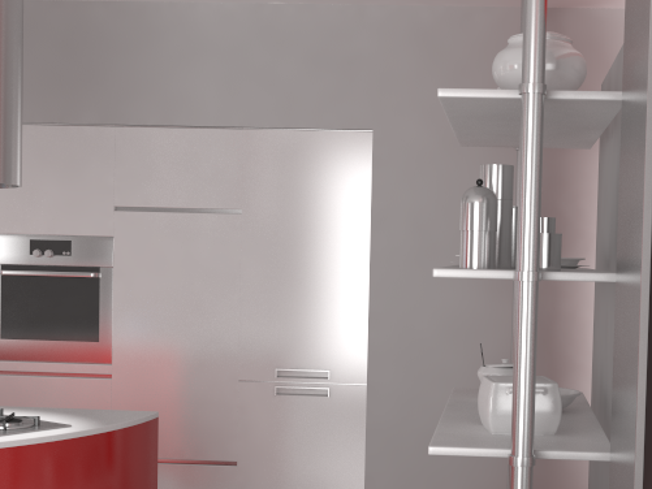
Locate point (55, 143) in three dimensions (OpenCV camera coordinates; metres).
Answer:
(-1.25, -0.46, 5.55)

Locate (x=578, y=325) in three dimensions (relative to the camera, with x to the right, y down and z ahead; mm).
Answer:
(1147, 368, 5162)

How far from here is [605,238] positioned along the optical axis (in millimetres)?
4298

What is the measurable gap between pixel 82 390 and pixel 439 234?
5.99 ft

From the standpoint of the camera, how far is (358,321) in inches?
209

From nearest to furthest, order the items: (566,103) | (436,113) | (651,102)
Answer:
1. (651,102)
2. (566,103)
3. (436,113)

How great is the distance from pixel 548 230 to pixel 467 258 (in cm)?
27

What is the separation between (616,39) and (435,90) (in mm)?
845

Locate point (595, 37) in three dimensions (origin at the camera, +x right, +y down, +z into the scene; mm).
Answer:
(1213, -936, 5164)

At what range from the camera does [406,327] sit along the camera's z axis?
5285 millimetres

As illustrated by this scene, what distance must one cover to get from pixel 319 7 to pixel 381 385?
1.76 m

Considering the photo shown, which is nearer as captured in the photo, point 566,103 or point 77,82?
point 566,103

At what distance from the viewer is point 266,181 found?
539 cm

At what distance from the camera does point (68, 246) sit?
18.2 ft

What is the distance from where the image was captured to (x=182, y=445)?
5441 millimetres

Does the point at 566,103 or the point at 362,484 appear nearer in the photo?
the point at 566,103

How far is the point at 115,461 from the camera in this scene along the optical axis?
391 cm

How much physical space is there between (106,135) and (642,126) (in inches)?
134

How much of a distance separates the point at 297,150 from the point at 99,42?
1.05 meters

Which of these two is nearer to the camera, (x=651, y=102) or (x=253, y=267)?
(x=651, y=102)

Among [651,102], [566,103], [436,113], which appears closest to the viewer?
[651,102]

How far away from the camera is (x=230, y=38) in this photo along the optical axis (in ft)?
17.8

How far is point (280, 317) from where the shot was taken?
17.6 ft
